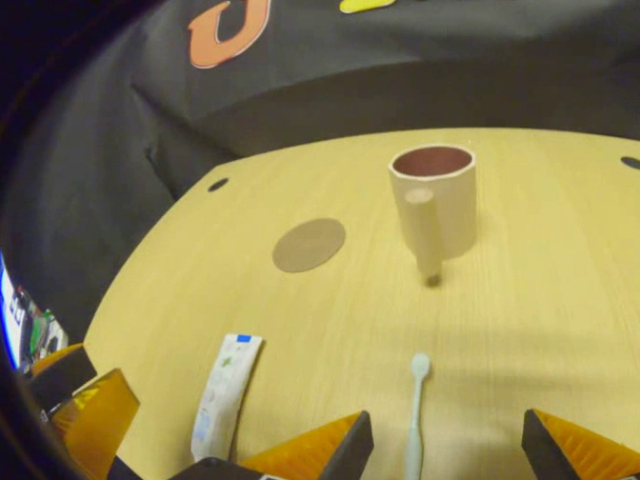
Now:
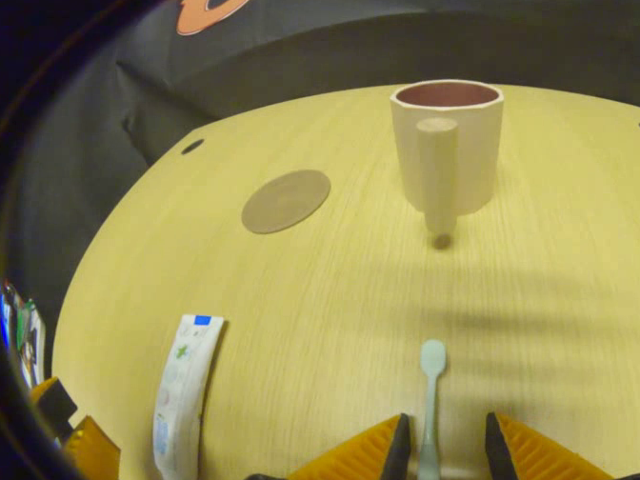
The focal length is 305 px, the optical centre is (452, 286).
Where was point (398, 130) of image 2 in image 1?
[395, 194]
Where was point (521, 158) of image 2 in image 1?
[504, 205]
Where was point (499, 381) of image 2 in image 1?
[471, 387]
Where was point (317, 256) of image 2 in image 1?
[336, 292]
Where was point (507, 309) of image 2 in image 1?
[480, 332]
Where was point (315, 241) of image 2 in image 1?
[335, 280]
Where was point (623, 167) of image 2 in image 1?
[597, 205]
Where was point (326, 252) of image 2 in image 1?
[343, 289]
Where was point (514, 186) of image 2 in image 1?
[495, 231]
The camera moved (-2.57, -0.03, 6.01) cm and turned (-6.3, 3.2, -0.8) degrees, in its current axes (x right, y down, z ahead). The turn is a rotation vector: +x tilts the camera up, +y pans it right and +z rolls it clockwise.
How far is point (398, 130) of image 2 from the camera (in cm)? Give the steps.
Match in image 1: (395, 194)
Lens distortion: too large to triangulate
Estimated depth ≈ 18.1 cm
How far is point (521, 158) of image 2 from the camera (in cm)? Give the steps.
Match in image 1: (504, 205)
Lens distortion: too large to triangulate
Estimated depth ≈ 28.4 cm
